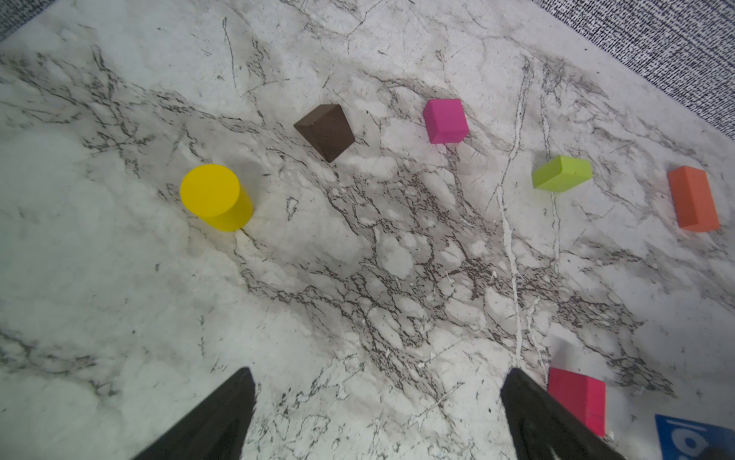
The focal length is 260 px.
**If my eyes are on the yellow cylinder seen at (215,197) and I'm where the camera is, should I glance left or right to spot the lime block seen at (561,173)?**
Right

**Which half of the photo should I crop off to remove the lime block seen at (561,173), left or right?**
Right

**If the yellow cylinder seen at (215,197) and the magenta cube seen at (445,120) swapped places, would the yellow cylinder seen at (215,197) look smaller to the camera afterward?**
Yes

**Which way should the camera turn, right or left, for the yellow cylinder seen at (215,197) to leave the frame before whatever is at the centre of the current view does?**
Right

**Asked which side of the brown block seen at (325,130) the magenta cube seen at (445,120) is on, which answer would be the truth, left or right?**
Right

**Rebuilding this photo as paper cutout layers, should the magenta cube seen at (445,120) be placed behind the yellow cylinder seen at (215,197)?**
Yes

